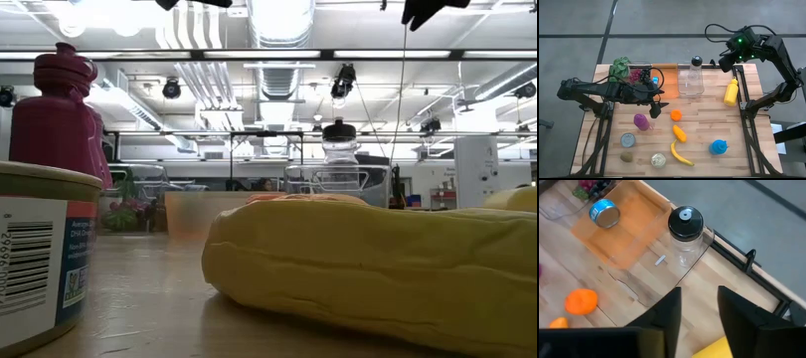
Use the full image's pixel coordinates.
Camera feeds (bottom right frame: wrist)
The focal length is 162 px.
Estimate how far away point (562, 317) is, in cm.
43.5
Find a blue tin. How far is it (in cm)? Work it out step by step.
Position in the image: (604, 212)
Edges: (595, 223), (614, 204)
Size in pixels = sqrt((614 - 595)^2 + (223 - 204)^2) = 27 px
Actual size ≈ 8.0 cm
Distance from the camera = focal length * actual size / size in pixels = 162 * 8.0 / 27 = 48.0 cm
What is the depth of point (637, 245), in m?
0.512
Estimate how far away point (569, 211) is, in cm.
54.9
